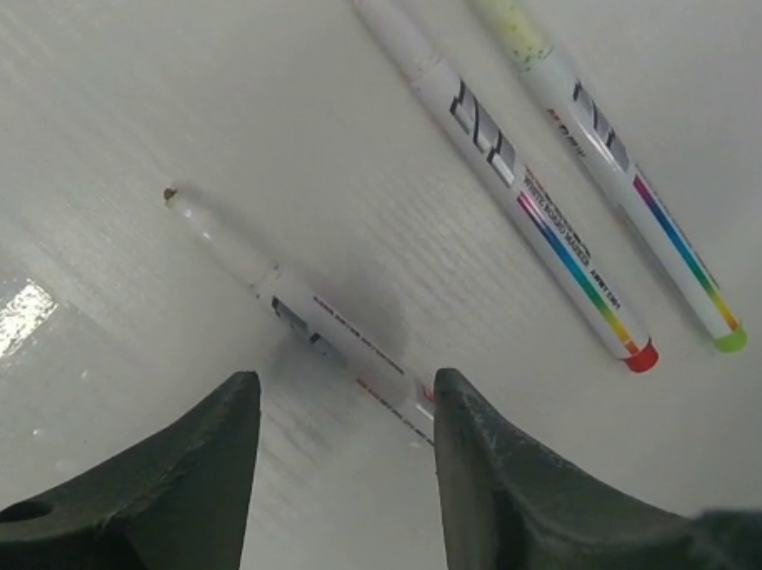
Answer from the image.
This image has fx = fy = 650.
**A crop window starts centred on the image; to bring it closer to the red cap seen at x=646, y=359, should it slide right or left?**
Right.

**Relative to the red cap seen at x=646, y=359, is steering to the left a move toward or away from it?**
Away from.

